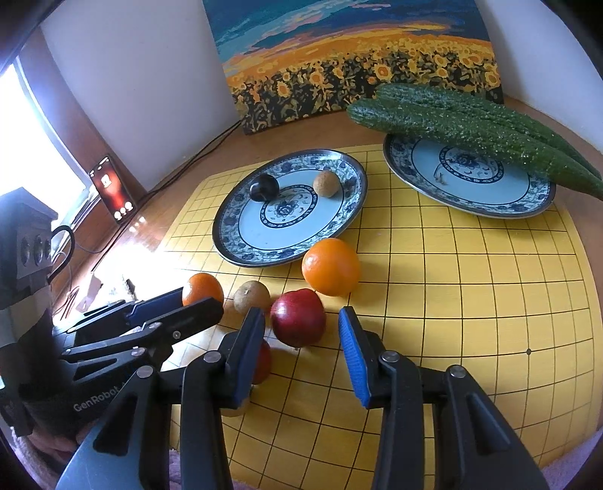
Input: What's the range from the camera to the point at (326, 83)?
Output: approx. 30.4 cm
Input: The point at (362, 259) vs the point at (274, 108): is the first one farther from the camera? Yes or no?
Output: no
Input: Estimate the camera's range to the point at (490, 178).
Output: approx. 14.3 cm
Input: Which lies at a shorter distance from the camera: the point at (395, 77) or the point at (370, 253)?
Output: the point at (370, 253)
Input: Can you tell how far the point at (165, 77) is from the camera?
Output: approx. 32.5 cm
